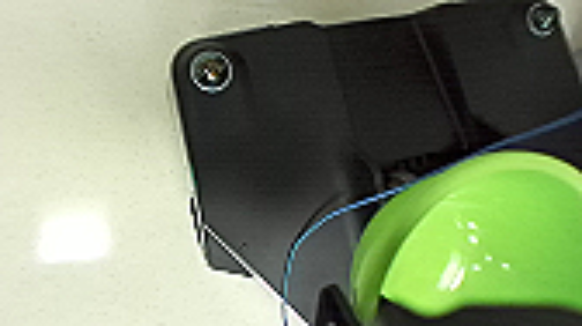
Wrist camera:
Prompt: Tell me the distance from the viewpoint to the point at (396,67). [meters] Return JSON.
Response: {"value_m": 0.513}

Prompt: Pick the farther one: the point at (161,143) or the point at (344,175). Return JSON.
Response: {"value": "point at (161,143)"}

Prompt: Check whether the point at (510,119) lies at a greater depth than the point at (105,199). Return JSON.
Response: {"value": false}

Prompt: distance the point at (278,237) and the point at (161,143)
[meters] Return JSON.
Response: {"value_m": 0.427}

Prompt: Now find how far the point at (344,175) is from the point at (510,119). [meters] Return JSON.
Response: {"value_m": 0.303}

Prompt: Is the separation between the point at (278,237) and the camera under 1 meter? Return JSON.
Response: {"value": true}

